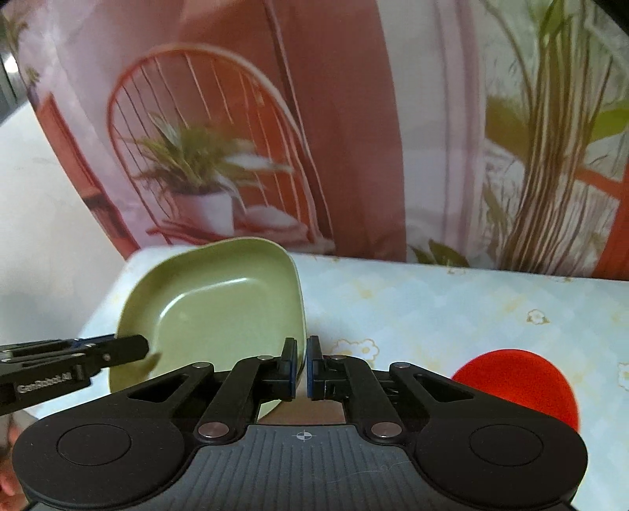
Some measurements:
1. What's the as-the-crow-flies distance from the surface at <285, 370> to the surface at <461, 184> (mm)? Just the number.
298
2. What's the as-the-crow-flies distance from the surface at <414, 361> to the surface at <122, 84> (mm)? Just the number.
550
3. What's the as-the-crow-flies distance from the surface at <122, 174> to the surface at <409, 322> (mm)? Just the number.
595
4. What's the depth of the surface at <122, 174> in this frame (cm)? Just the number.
50.7
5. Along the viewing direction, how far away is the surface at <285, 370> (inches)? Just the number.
3.8
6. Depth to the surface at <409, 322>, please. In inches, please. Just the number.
10.8
